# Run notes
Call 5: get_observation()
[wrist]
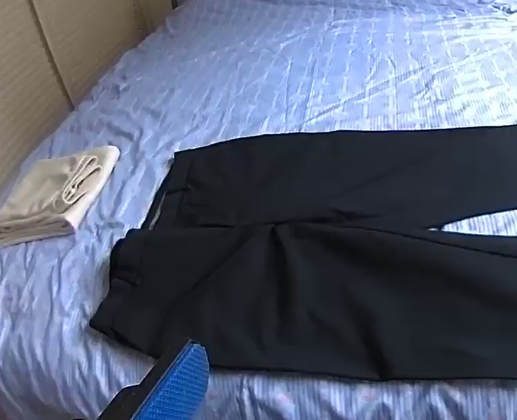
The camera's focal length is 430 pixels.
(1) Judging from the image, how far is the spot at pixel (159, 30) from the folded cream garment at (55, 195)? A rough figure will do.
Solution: Around 48 inches.
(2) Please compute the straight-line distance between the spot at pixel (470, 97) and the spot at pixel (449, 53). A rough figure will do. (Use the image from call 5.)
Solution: Around 9 inches.
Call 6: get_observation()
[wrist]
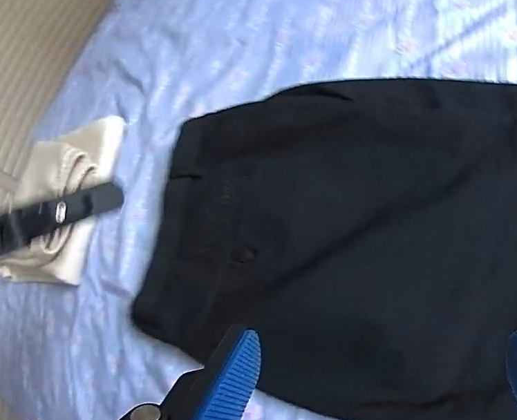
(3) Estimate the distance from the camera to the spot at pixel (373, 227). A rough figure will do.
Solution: Around 12 inches.
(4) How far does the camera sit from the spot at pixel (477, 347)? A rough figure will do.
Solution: Around 9 inches.
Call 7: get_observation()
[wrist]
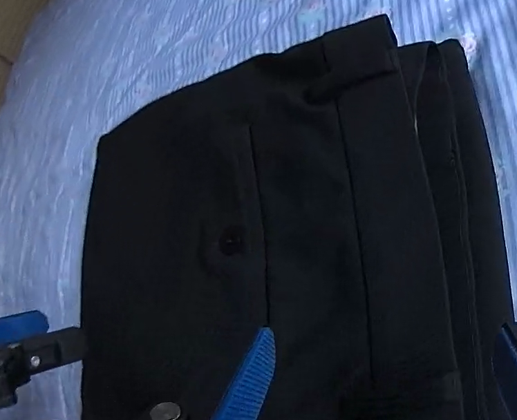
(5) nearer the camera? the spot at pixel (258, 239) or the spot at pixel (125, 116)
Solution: The spot at pixel (258, 239).
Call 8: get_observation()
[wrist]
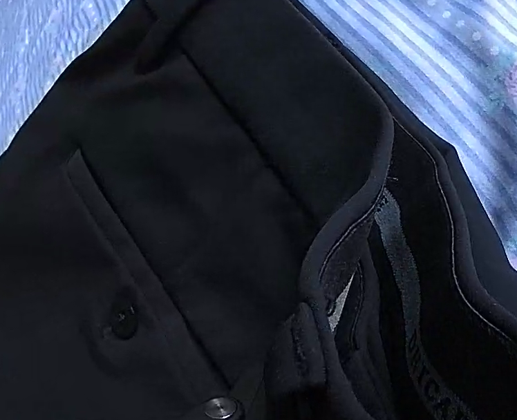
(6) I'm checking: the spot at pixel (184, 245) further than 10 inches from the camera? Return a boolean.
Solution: False
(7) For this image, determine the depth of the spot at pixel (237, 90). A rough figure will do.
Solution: Around 6 inches.
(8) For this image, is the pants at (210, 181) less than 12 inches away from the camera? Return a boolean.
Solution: True
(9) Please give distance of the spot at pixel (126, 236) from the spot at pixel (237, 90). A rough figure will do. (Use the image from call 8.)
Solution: Around 3 inches.
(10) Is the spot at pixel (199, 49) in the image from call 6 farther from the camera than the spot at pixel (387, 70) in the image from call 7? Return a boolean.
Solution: True
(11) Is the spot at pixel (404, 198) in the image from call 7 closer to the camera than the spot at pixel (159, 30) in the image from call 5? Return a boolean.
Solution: True
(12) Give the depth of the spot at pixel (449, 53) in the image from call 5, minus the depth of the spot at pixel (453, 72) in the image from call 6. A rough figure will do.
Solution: 24 inches.
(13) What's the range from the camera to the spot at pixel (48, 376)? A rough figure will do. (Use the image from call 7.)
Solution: Around 16 inches.
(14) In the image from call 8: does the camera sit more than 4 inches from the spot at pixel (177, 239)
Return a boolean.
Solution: True
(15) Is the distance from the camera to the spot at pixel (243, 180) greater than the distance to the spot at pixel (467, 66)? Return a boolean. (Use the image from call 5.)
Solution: False
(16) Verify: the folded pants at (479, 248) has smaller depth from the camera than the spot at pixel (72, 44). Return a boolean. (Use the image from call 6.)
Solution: True
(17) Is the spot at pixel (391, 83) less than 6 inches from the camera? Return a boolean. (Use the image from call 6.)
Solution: False
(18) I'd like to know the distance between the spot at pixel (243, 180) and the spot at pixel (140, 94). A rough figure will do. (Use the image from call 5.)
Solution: Around 26 inches.
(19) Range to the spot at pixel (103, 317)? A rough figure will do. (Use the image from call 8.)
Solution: Around 7 inches.
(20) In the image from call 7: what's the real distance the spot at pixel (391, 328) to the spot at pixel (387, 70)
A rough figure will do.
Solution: Around 5 inches.
